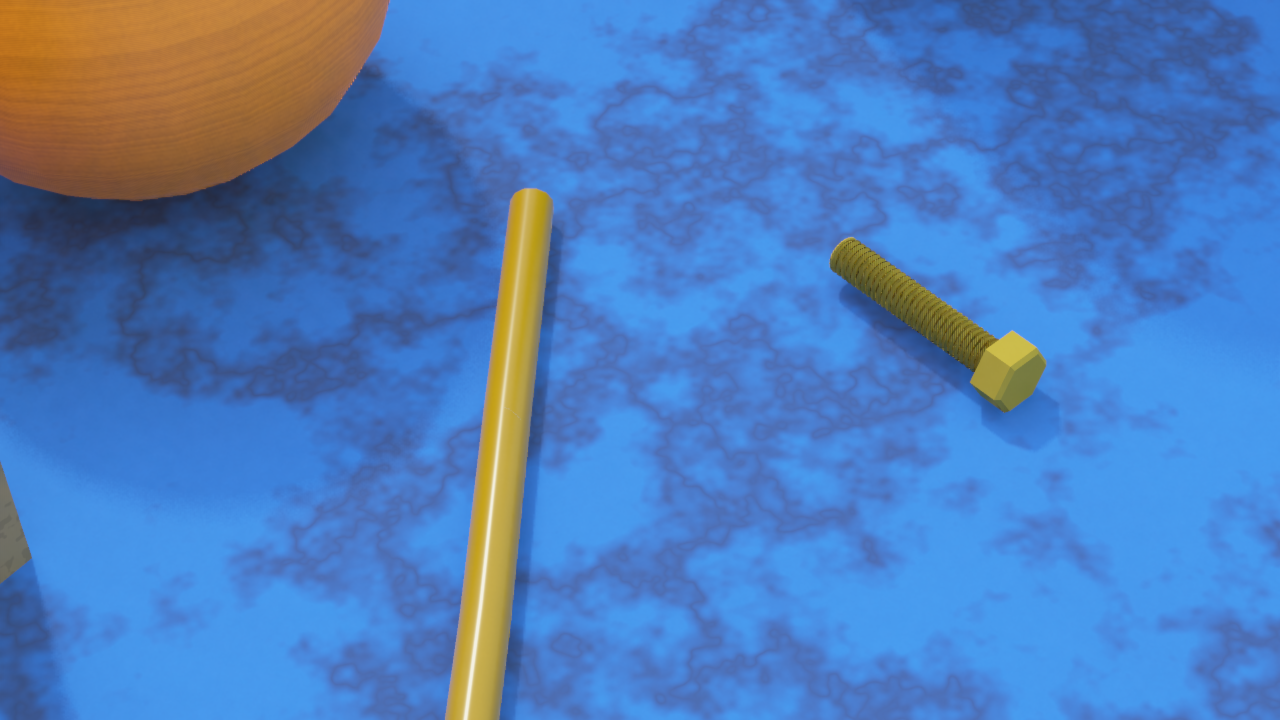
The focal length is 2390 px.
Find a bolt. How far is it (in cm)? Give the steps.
Location: (944, 326)
Endpoints: (836, 248), (1034, 389)
Size in pixels = √((1034 - 836)² + (389 - 248)²) = 243 px
Real size ≈ 3.6 cm
Depth = focal length × real size / size in pixels = 2390 × 3.6 / 243 = 35.4 cm
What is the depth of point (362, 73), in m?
0.388
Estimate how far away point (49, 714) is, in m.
0.302
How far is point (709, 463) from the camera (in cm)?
32.8
